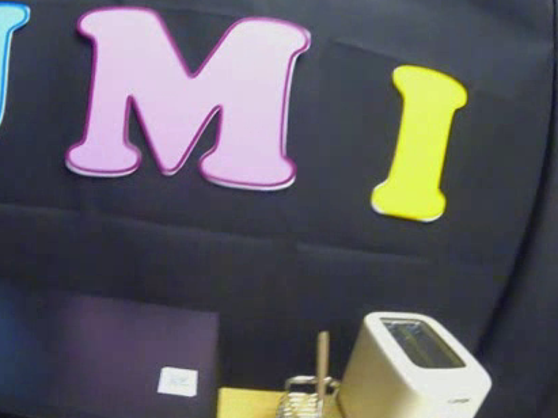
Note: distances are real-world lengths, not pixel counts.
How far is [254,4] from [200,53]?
14.4cm

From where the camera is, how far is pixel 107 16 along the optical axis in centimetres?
62.4

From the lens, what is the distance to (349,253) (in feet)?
2.619

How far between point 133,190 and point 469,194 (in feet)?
2.126

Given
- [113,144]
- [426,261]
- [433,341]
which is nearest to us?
[433,341]

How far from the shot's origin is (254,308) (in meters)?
0.781

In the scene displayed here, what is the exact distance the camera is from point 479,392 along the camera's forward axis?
0.417 metres

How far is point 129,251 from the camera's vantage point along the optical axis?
2.336 feet

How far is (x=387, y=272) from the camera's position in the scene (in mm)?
825

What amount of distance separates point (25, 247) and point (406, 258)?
0.712 meters

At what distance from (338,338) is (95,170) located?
1.909 ft

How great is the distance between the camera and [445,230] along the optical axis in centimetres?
84.0

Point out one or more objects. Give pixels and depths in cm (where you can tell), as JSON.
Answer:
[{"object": "toaster oven", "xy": [45, 399], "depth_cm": 25.7}, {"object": "small wire rack", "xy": [306, 411]}, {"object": "white pop-up toaster", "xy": [412, 390], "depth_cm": 41.3}]

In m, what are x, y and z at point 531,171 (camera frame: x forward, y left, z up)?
(0.874, -0.588, 0.111)

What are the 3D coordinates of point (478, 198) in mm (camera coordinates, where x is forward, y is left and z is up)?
(847, -422, 33)

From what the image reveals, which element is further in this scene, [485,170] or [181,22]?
[485,170]

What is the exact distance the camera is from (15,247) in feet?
2.184

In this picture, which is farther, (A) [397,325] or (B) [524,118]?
(B) [524,118]
